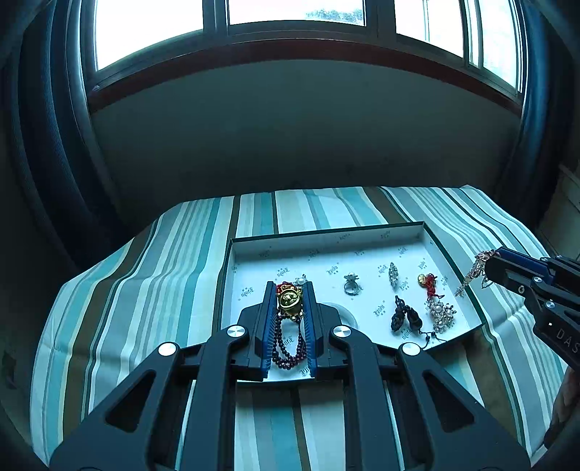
is the camera less than 0.17m away from the shallow white tray seen at (x=326, y=241)
No
Estimate the real-world distance between the striped cloth seen at (x=145, y=275) and the point at (x=371, y=109). (in meters) Roughly is fine.
Roughly 0.77m
Tell me how far into the scene the crystal brooch seen at (x=393, y=274) sits, measured from the camera. (in meters) Roughly is fine.
Roughly 0.30m
Which is further off, the point at (x=298, y=136) or the striped cloth seen at (x=145, y=275)?
The point at (x=298, y=136)
From where this photo was taken, how far away is the point at (x=371, y=109)? (in meters) Roughly is fine.
Roughly 0.62m
depth from camera for the red-corded gold charm seen at (x=428, y=284)
(in meters) Roughly is fine.
Roughly 0.28m
Report the depth value at the point at (x=348, y=70). (in meters) Roughly is fine.
Roughly 0.53m
Depth check: is the point at (x=453, y=356) in front of the point at (x=372, y=238) from the camera's point of view?
Yes
